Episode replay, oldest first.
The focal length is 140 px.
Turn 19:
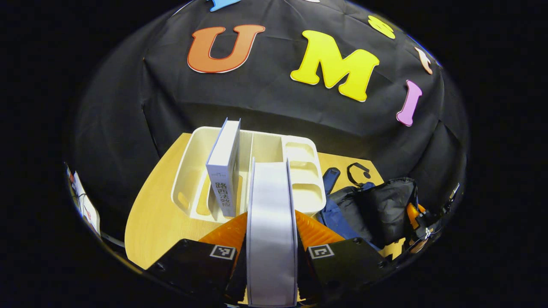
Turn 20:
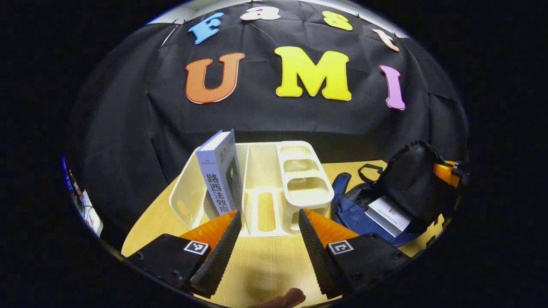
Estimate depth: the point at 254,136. about 578 millimeters
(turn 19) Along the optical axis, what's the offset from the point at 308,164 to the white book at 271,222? about -236 millimeters
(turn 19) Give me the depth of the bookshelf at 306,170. about 339 millimeters
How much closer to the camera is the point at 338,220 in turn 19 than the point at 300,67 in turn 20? 96 millimeters
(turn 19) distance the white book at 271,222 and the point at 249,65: about 530 millimeters
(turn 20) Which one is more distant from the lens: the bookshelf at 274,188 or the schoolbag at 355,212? the bookshelf
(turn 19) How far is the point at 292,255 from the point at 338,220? about 378 millimeters
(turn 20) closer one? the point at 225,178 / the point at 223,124 the point at 225,178
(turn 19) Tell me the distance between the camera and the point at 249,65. about 384 millimeters
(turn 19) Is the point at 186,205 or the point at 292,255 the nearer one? the point at 292,255
